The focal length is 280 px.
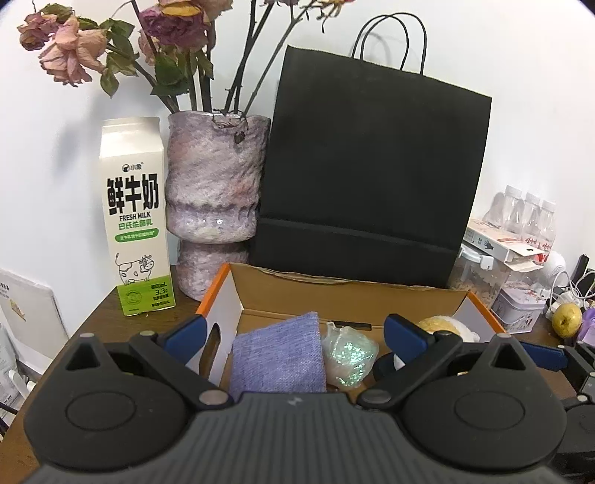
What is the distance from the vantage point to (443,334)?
9.3 cm

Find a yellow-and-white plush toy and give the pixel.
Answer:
(441,326)

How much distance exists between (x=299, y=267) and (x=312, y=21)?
35.1 centimetres

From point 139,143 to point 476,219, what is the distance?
51.8 centimetres

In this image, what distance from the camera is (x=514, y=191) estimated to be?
35.9 cm

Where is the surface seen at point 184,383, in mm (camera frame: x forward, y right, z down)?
(63, -30, 36)

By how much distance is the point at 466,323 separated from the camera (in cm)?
30.9

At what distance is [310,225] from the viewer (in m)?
0.311

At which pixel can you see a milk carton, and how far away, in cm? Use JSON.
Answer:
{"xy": [136, 219], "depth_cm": 26.1}

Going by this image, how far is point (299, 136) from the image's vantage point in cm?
27.7

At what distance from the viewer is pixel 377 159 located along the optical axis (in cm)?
28.2

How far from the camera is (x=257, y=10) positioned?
21.3 cm

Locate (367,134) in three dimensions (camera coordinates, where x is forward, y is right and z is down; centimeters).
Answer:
(27.3, 7.6, -12.2)

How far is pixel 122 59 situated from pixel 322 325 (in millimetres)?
386

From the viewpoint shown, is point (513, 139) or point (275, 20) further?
point (513, 139)

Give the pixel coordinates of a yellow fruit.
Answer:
(565, 320)

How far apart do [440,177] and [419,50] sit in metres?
0.221

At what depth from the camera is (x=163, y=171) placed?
26.1cm

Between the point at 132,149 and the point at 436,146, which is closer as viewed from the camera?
the point at 132,149

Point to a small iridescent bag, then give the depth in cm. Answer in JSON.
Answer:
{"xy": [347, 354], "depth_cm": 23.1}

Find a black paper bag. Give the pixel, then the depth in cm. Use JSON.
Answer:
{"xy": [367, 179], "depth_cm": 29.1}

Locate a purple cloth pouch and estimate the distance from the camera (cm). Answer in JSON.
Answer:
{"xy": [277, 357], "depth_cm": 23.6}

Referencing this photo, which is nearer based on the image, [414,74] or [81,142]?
[414,74]
